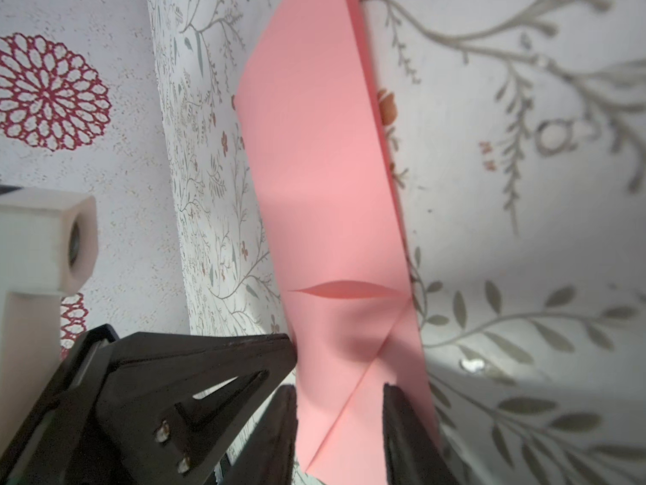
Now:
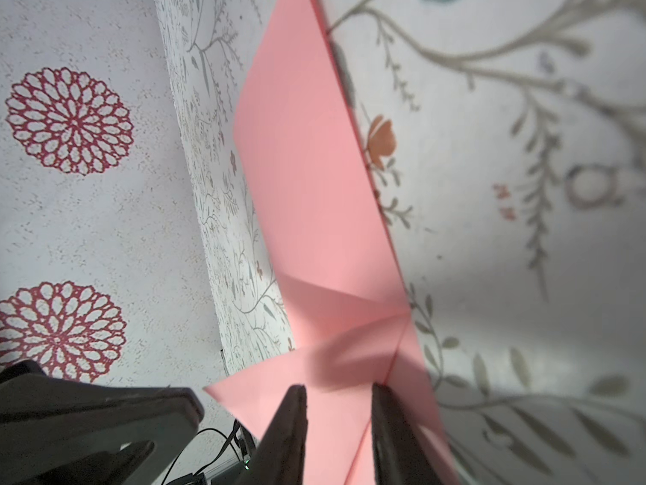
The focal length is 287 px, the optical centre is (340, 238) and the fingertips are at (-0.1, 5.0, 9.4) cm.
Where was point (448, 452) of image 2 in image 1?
[426, 389]
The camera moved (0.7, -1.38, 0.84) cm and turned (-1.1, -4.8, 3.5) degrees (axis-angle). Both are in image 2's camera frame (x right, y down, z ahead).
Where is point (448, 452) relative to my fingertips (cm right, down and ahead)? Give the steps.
In image 1: (426, 389)
Lens distortion: small
Without the rotation = (426, 389) rotated by (1.1, 4.8, -3.5) degrees = (461, 380)
Parallax in y = 380 - 452 = -72 px
Pixels from centre = 380 - 238 = 142 px
Depth = (focal length · move down - pixels from centre · move ahead) / parallax = (287 · (-1.38) - 142 · 0.84) / (-72) = (-396.06 - 119.28) / (-72) = -515.34 / (-72) = 7.2 cm
Right of the camera ≈ 2.7 cm
Down from the camera ≈ 5.0 cm
From the fingertips = (right, down, depth) - fingertips = (2.7, 5.0, 7.2) - (-0.1, 5.0, 9.4) = (2.8, 0.0, -2.2) cm
Would the fingertips close on that exact spot? maybe
